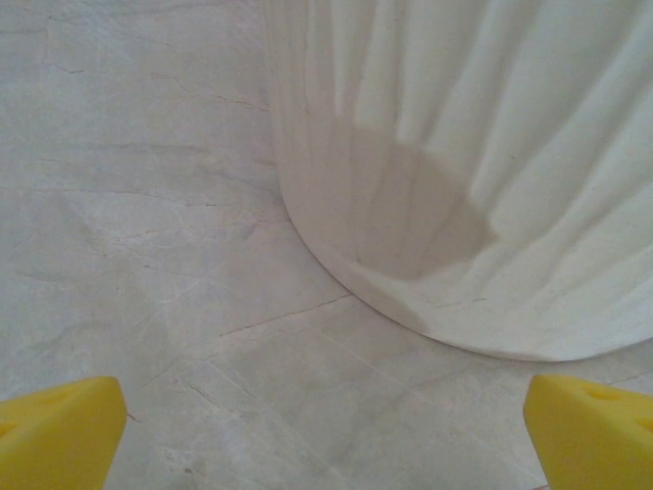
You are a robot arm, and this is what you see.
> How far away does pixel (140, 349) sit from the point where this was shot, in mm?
152 millimeters
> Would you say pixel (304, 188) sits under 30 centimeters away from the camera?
yes
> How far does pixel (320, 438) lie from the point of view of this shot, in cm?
13.7 centimeters
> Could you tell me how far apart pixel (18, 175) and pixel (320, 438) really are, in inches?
7.7 inches
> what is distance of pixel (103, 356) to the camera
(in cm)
15.0 centimeters
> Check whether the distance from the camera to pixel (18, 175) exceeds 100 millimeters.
yes
